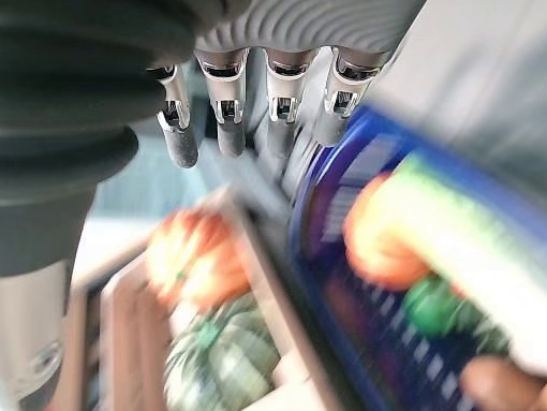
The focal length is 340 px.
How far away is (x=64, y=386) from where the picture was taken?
60.5cm

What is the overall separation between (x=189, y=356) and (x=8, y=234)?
0.531 metres

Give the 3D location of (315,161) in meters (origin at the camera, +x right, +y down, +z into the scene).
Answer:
(0.068, -0.072, 0.577)

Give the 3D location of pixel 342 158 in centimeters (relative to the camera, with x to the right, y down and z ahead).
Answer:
(10.7, -7.4, 55.6)

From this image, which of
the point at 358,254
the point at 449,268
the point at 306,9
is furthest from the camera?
the point at 358,254

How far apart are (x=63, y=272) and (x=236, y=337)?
0.496 metres

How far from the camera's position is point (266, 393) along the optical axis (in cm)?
47.6

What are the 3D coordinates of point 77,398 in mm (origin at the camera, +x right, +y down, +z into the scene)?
(-366, 360, 603)

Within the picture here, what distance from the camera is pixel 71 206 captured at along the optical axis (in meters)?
0.061

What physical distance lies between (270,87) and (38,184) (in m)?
0.119

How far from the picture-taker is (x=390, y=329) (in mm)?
547

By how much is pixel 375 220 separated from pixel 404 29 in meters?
0.432

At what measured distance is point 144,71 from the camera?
6.3 centimetres

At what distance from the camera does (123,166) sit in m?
0.068

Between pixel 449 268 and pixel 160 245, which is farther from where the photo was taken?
pixel 160 245

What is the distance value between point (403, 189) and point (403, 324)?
243 mm

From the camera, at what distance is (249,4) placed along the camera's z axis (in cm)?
7.2

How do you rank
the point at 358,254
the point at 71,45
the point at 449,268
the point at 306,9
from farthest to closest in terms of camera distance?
1. the point at 358,254
2. the point at 449,268
3. the point at 306,9
4. the point at 71,45

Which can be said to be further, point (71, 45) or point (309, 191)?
point (309, 191)

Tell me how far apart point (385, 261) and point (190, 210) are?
36.8 centimetres

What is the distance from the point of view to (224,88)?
0.146 meters

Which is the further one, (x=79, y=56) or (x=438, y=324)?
(x=438, y=324)

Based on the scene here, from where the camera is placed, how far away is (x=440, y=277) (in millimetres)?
538
